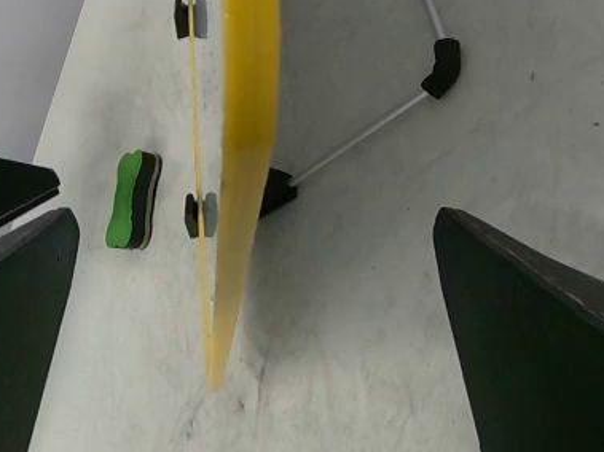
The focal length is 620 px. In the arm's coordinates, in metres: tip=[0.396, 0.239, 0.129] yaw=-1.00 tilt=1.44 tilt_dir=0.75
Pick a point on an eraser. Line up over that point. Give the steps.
Eraser: pixel (131, 201)
Going straight down, the gripper lands at: (521, 299)
Gap right in the image ≈ -0.269 m
Gap up in the image ≈ 0.119 m
Image right, in the arm's axes = (cos(yaw), sin(yaw)) = (cos(-1.00), sin(-1.00)) = (0.540, -0.841)
Image up, in the arm's axes = (-sin(yaw), cos(yaw)) = (0.841, 0.540)
Move = gap right × image right + gap up × image up = -0.269 × (0.540, -0.841) + 0.119 × (0.841, 0.540) = (-0.045, 0.290) m
Goal = tip + move = (0.396, 0.239) + (-0.045, 0.290) = (0.351, 0.529) m
Distance to move = √((-0.045)² + 0.290²) = 0.293 m
Already lined up (within 0.02 m)? 0.293 ≥ 0.02, so no
